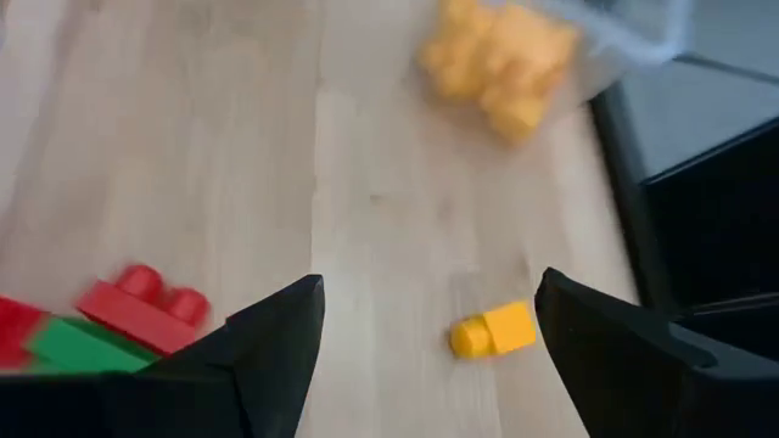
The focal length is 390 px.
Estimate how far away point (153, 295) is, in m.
0.232
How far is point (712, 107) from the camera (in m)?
2.045
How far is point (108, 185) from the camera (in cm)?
26.8
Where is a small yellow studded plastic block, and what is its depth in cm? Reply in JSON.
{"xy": [499, 330], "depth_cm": 28.0}
